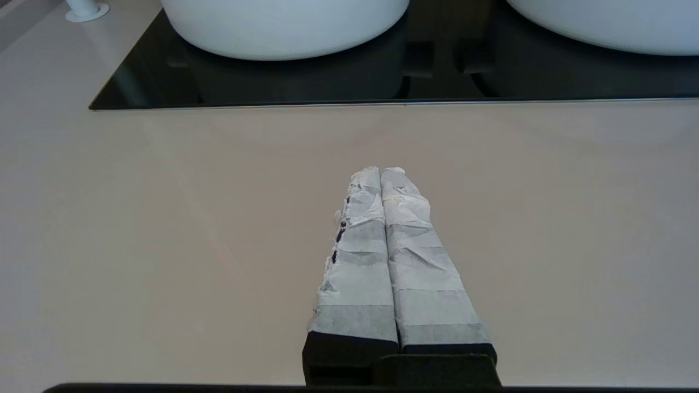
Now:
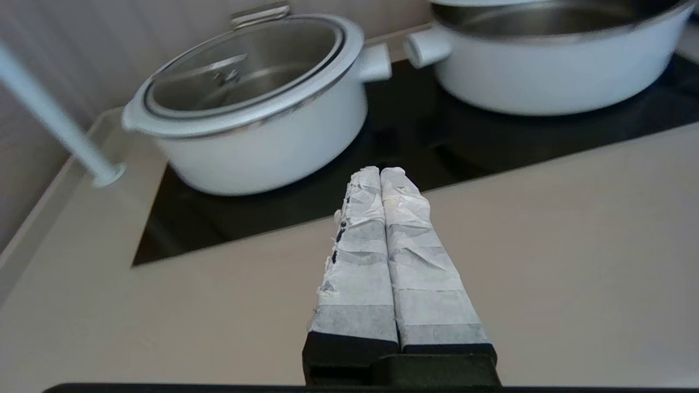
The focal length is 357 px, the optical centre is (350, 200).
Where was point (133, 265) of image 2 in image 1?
[92, 107]
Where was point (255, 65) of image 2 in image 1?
out of view
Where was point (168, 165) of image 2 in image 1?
[160, 13]
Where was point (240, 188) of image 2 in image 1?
[236, 50]
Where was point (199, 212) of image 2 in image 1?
[183, 68]
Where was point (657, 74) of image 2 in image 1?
out of view
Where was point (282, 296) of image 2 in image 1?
[257, 173]
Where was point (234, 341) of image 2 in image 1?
[188, 208]
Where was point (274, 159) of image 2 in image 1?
[285, 21]
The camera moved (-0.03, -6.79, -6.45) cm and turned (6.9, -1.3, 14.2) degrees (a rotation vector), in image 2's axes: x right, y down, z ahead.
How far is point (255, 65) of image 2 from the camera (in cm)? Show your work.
Match in image 1: out of view, so can't triangulate
Depth by eye ≈ 63.1 cm
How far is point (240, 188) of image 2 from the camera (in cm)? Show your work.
Match in image 1: (236, 50)
Lens distortion: small
Without the rotation = (236, 50) rotated by (-6.9, 1.3, -14.2) degrees = (222, 128)
Shift in y = 128 - 188 = -60 px
Pixels from centre = 128 - 200 = -72 px
Depth = (focal length * move down - pixels from centre * move ahead) / shift = (357 * (-6.79) - (-72) * (-6.45)) / (-60) = (-2424.03 - 464.4) / (-60) = -2888.43 / (-60) = 48.1 cm
